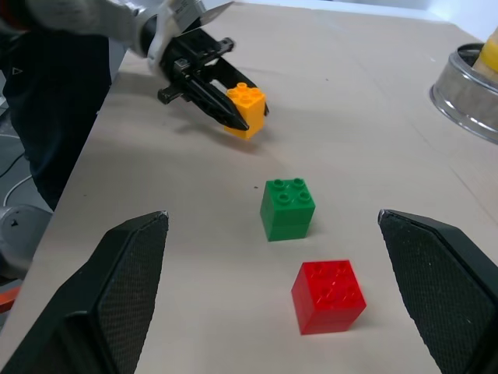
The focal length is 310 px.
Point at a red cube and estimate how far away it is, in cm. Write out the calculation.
Position in the image: (328, 296)
Opposite edges: (325, 261), (331, 332)
Size in the image = sqrt((331 - 325)^2 + (332 - 261)^2) = 71 px
Real size ≈ 4.3 cm
Depth = focal length * real size / size in the image = 310 * 4.3 / 71 = 18.8 cm
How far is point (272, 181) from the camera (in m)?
0.229
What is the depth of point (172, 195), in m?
0.254
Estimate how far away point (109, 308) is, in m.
0.061
